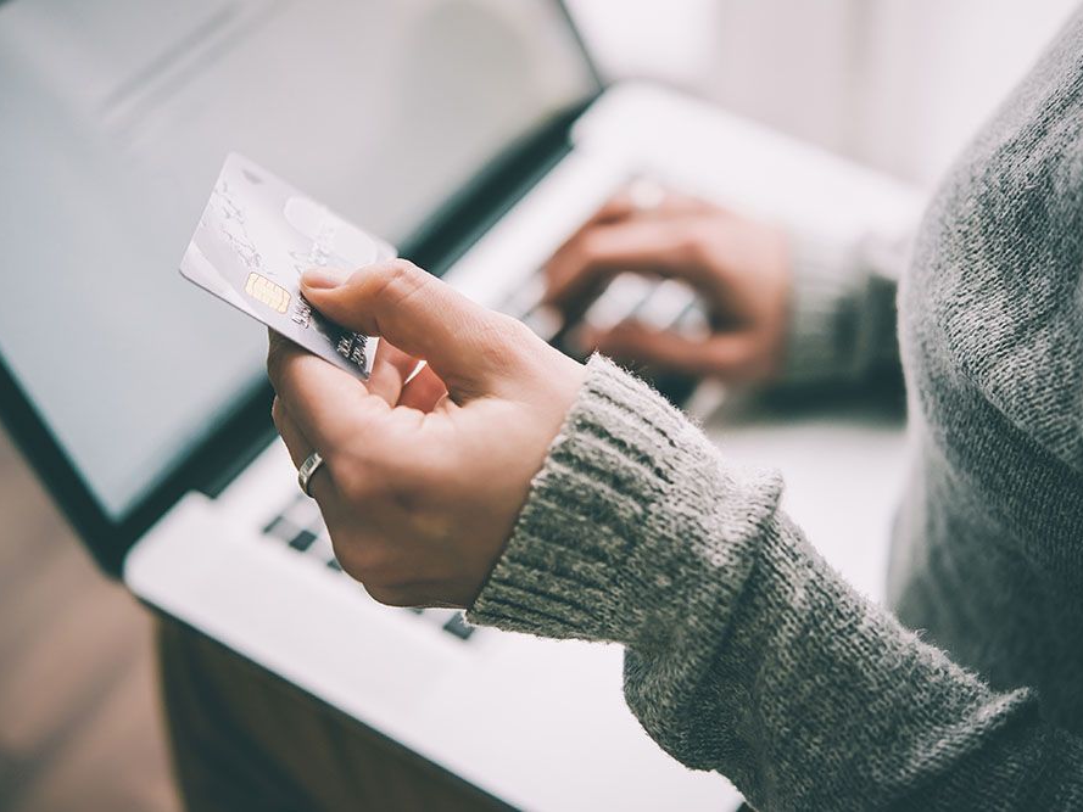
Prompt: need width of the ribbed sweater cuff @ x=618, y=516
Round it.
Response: I'd say 10 cm.

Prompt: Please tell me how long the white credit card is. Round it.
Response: close to 10 cm

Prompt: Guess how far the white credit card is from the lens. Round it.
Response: Roughly 62 cm.

